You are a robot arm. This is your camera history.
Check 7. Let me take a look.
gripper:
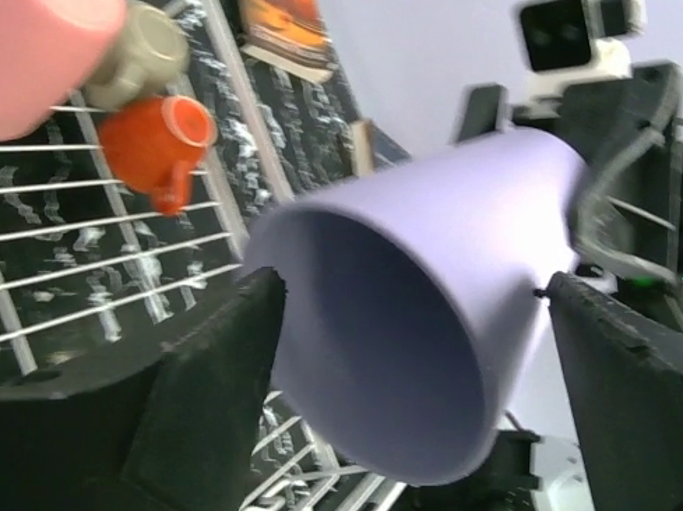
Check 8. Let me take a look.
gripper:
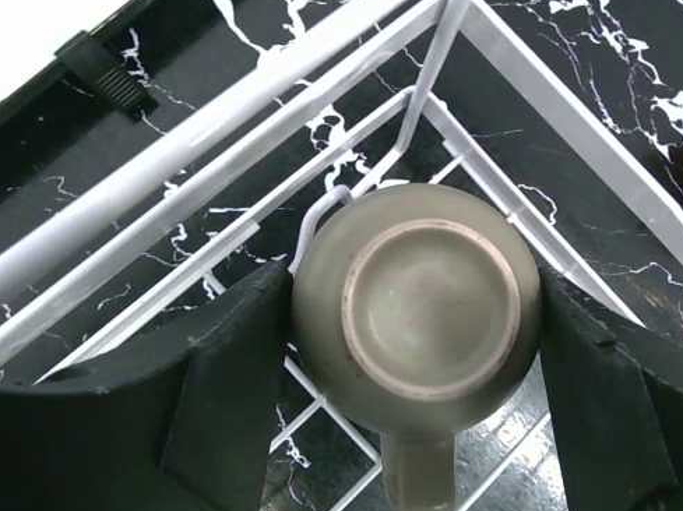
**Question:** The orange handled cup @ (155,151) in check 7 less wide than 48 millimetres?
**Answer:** No.

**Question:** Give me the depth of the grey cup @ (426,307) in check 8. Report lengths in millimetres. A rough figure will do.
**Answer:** 116 millimetres.

